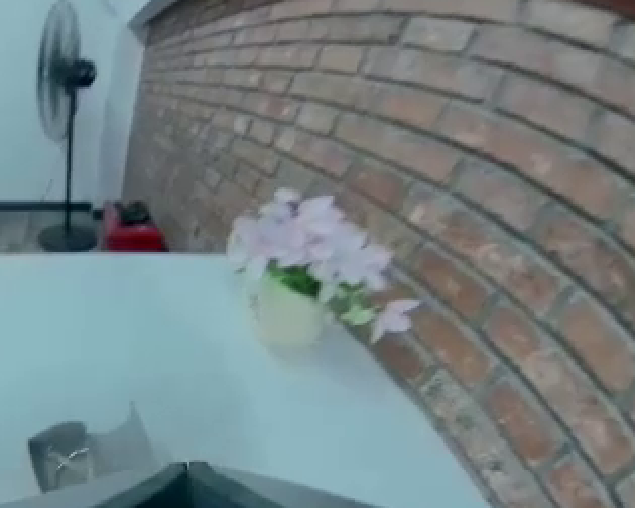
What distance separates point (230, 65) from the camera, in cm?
83.4
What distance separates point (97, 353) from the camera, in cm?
23.4
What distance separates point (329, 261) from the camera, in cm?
32.1
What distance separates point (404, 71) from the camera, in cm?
46.9
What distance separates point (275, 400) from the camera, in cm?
30.0
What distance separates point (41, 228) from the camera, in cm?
150.9
